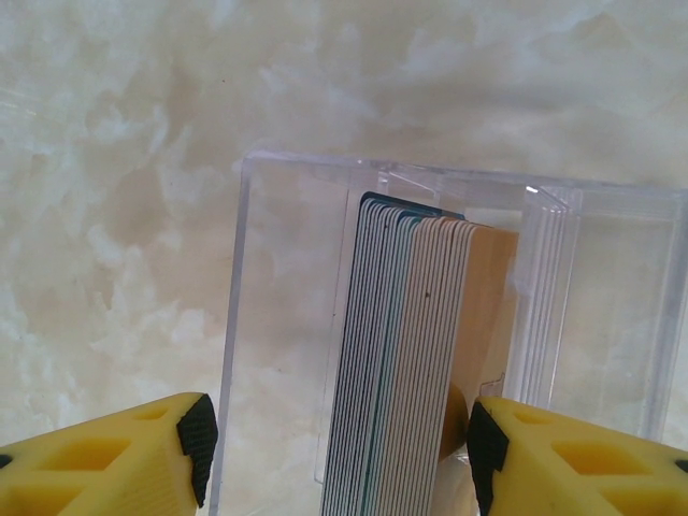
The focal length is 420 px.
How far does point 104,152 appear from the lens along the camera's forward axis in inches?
7.89

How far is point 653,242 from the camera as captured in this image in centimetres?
12.9

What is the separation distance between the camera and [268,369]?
175 millimetres

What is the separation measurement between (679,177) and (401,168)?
85mm

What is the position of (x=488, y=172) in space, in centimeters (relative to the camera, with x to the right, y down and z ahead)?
(5.2, -3.0, 14.4)

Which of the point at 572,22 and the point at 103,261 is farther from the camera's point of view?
the point at 103,261

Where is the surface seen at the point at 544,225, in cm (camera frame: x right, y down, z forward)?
(6.9, -1.2, 13.9)

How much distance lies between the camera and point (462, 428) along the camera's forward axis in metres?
0.092

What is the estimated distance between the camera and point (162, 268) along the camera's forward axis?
0.627ft

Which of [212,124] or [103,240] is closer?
[212,124]

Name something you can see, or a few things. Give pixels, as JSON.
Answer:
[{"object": "clear box", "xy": [282, 323]}]

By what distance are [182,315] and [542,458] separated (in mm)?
160

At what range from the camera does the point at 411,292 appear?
0.085 meters

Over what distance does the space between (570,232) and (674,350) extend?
0.154ft

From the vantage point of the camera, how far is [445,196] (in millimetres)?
149

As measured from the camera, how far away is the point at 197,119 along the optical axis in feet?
0.599

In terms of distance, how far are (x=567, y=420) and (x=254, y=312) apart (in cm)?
12.6

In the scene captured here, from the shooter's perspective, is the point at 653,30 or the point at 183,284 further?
the point at 183,284
